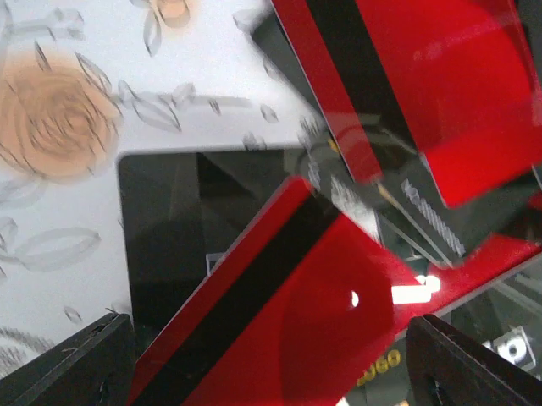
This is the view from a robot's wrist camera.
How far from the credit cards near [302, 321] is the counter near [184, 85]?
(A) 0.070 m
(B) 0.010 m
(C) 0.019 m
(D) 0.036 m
(A) 0.070 m

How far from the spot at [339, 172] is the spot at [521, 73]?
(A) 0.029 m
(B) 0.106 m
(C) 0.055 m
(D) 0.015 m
(C) 0.055 m

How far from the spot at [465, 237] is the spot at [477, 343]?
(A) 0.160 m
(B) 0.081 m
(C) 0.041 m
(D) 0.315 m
(C) 0.041 m

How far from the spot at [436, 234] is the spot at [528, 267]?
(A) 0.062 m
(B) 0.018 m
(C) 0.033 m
(C) 0.033 m

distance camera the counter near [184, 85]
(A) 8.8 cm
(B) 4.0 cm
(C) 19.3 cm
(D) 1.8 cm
(A) 8.8 cm

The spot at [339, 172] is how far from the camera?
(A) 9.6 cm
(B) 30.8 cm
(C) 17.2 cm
(A) 9.6 cm

